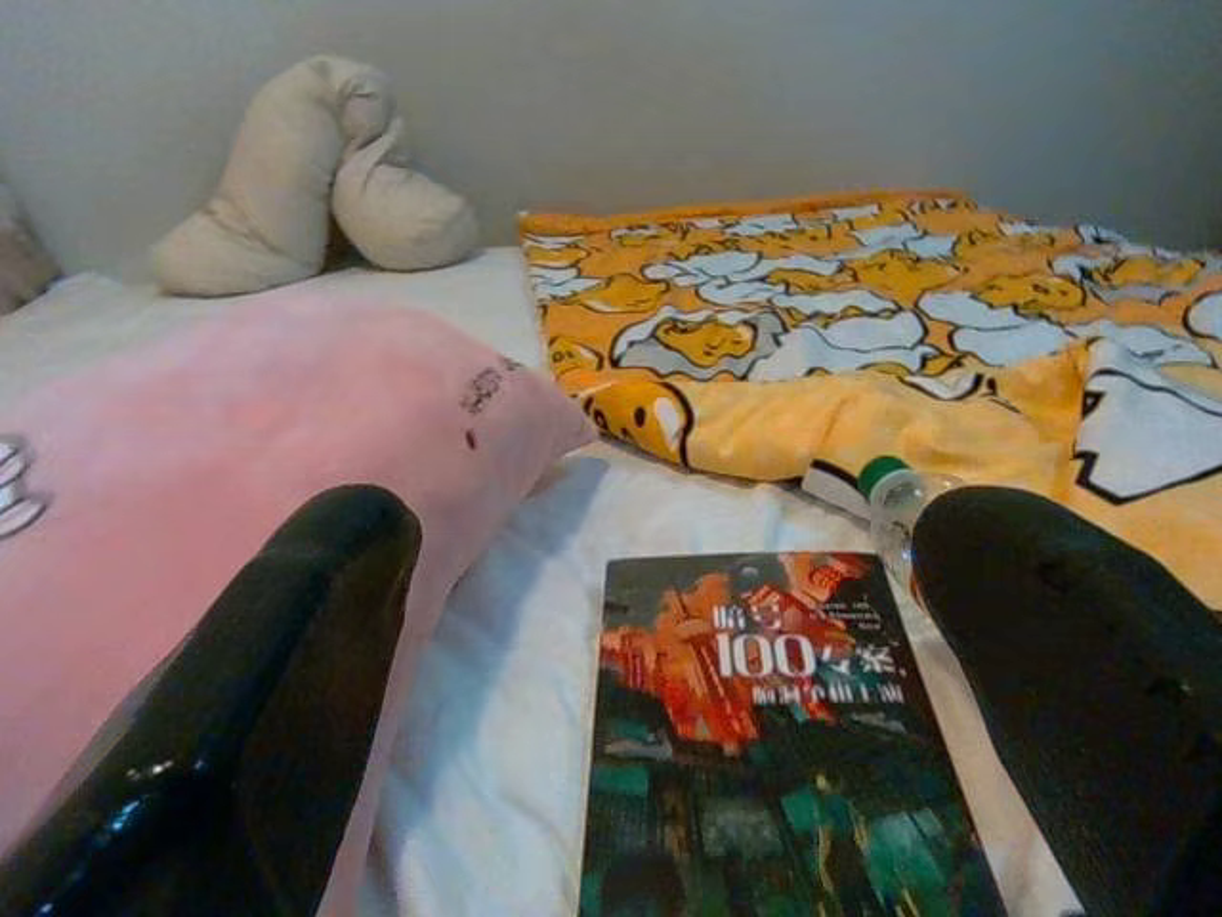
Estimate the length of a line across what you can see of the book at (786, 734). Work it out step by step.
True size ≈ 13.5 cm
Edge pixels: (594, 734), (940, 734)
Apparent size = 940 - 594 = 346 px
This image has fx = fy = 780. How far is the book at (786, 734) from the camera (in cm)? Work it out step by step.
Distance from the camera = focal length · true size / apparent size = 780 · 13.5 / 346 = 30.4 cm
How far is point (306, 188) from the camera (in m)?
1.120
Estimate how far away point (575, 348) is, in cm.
74.9
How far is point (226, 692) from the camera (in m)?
0.060
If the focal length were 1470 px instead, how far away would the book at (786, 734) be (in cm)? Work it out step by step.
Distance from the camera = focal length · true size / apparent size = 1470 · 13.5 / 346 = 57.4 cm
